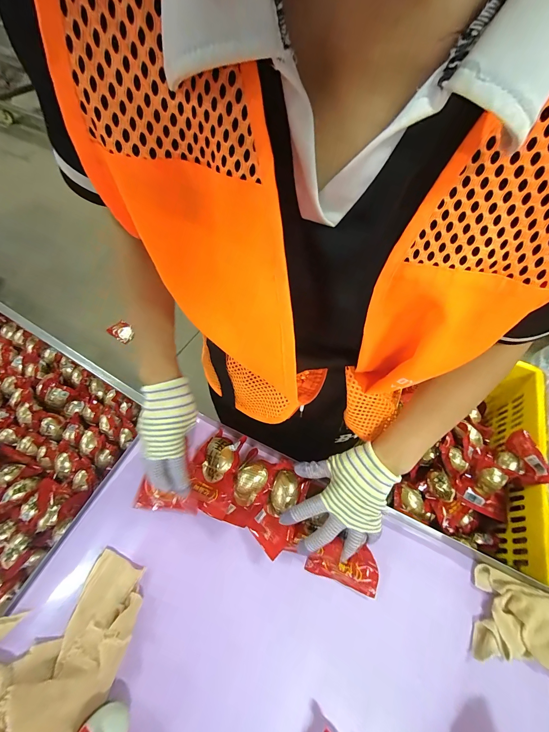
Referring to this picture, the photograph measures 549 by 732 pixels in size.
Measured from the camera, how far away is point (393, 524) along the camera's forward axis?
44.2cm

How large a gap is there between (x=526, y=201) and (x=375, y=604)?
1.610 feet

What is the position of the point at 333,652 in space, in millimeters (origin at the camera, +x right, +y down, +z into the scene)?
(75, 370, 373)

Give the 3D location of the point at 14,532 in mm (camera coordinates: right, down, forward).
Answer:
(-473, 302, 526)

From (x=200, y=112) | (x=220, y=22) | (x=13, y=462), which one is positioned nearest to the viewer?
(x=220, y=22)

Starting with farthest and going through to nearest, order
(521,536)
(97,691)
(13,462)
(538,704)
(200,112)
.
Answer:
1. (13,462)
2. (521,536)
3. (538,704)
4. (97,691)
5. (200,112)

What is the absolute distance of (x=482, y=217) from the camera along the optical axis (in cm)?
16.0

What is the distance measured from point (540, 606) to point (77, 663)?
0.579 metres

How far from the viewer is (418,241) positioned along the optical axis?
0.584ft

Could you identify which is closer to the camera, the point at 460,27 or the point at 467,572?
the point at 460,27

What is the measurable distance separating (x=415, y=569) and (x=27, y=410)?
780 mm

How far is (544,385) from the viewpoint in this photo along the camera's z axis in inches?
24.22

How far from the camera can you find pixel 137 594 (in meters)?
0.373

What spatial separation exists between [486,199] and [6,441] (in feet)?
2.770

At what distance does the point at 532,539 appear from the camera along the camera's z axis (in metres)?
0.488

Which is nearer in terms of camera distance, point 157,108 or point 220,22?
point 220,22

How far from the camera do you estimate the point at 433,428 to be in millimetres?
354

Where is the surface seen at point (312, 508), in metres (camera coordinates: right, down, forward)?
(0.050, 0.187, 0.380)

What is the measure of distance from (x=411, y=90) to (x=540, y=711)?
2.115ft

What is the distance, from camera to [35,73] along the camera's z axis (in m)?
0.193

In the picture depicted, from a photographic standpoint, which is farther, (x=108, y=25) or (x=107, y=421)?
(x=107, y=421)

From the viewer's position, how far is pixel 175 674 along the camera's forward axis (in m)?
0.357

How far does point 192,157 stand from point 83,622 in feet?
1.618
